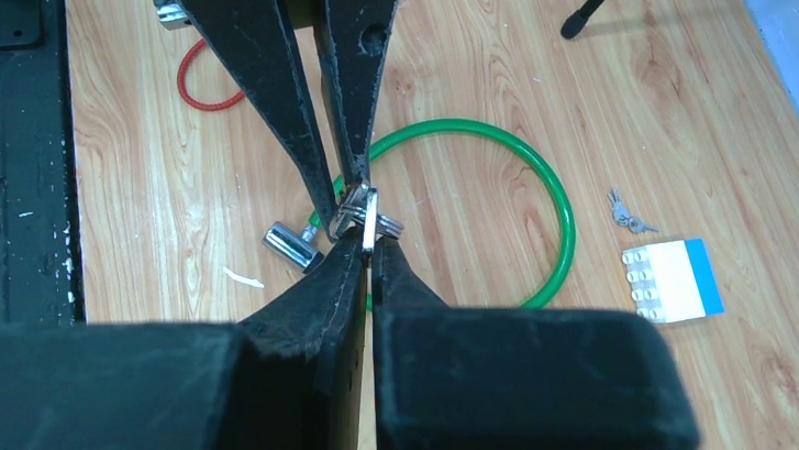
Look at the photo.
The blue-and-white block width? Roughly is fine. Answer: 7 centimeters.
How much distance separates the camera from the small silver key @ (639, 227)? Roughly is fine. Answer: 43 centimeters.
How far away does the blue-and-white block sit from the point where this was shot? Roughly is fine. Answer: 39 centimeters.
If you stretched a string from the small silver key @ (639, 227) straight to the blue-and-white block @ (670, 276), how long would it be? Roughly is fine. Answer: 6 centimeters.
